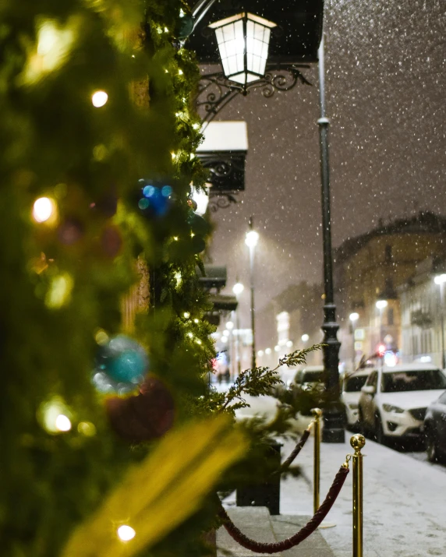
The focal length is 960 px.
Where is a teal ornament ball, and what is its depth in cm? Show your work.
Pixel: (120, 365)
Endpoints: (102, 391), (136, 341)
Size in pixels = √((136 - 102)² + (391 - 341)²) = 60 px
True size ≈ 7.5 cm
Distance = focal length × true size / size in pixels = 960 × 7.5 / 60 = 120.0 cm
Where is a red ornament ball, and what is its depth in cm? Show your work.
Pixel: (143, 412)
Endpoints: (111, 427), (172, 398)
Size in pixels = √((172 - 111)² + (427 - 398)²) = 68 px
True size ≈ 8.6 cm
Distance = focal length × true size / size in pixels = 960 × 8.6 / 68 = 121.4 cm
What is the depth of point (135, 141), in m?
1.16
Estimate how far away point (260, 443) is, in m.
1.26
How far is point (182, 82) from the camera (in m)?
1.79
